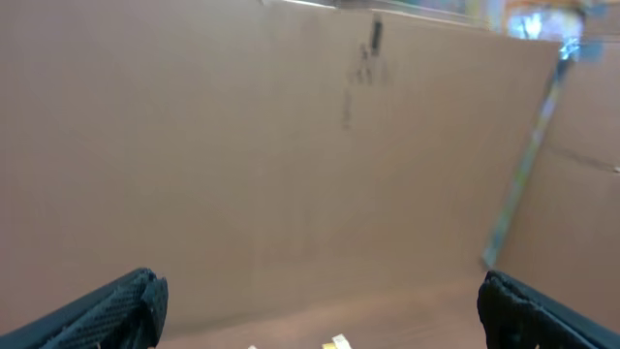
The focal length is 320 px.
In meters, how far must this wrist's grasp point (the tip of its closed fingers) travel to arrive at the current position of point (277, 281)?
0.751

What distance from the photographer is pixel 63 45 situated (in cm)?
48.2

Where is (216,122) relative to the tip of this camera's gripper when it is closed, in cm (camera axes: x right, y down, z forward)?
(-18.0, -13.4, 51.0)

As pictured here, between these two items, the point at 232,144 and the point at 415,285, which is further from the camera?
the point at 415,285

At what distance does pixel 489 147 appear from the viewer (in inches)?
35.51

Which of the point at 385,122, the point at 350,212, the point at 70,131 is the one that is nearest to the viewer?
the point at 70,131

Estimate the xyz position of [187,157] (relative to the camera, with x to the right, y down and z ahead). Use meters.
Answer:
(-0.240, -0.034, 0.611)

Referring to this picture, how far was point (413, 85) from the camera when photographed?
0.730 meters

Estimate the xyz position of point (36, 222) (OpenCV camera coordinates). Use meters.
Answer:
(-0.497, 0.086, 0.564)

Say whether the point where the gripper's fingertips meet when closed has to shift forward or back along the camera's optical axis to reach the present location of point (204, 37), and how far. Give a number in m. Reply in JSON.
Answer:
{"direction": "forward", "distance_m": 0.447}

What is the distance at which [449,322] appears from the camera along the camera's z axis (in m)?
0.858

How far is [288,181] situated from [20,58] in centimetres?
49.1

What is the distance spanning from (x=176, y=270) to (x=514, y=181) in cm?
102.2

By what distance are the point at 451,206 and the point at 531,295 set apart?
0.939 metres

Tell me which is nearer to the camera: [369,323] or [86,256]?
[86,256]

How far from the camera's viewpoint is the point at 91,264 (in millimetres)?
625

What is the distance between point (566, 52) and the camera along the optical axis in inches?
34.80

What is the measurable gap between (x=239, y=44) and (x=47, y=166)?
39.4 centimetres

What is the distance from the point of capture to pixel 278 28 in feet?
1.898

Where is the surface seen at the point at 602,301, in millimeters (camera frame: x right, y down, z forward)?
(792, 345, 849)

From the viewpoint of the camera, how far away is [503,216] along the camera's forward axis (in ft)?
3.451

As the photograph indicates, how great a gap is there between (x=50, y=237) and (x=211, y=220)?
0.948 ft

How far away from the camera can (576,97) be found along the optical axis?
889 mm

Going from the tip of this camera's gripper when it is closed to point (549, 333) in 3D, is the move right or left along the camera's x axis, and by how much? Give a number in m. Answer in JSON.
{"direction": "right", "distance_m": 0.049}

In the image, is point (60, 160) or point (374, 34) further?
point (374, 34)

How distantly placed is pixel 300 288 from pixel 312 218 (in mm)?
212

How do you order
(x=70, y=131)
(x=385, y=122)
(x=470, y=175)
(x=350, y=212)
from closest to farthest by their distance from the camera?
1. (x=70, y=131)
2. (x=385, y=122)
3. (x=350, y=212)
4. (x=470, y=175)
